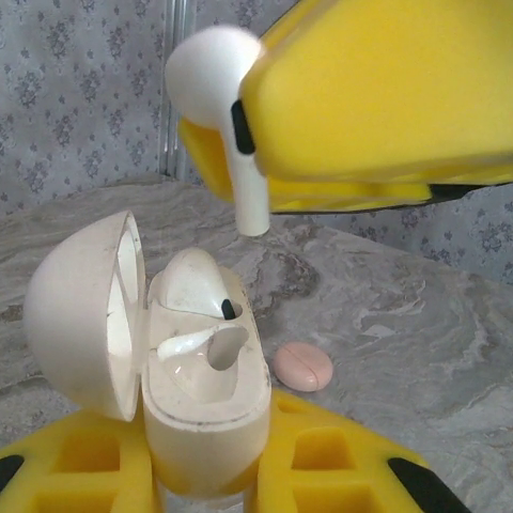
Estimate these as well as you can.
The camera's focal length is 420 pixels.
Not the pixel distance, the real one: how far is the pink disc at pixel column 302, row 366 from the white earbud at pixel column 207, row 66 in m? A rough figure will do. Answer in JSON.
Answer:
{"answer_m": 0.32}
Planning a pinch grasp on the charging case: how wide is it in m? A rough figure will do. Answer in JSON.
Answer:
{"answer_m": 0.05}
